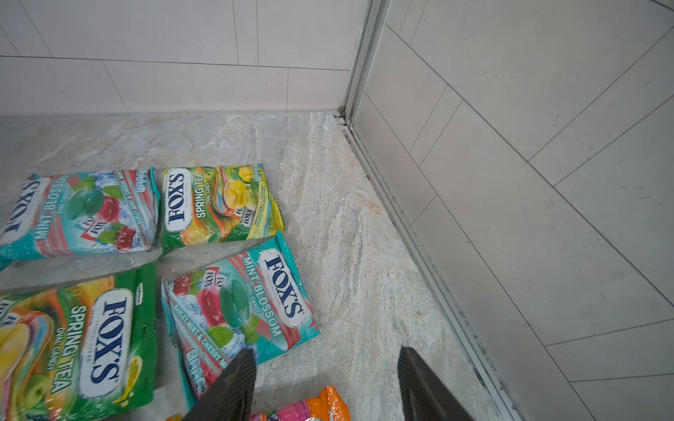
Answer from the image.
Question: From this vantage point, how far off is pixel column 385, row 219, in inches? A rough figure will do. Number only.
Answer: 16

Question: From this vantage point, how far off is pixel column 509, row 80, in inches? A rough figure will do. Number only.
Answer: 10

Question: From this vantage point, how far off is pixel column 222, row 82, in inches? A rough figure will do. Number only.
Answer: 18

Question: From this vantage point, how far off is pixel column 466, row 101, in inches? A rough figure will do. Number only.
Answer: 12

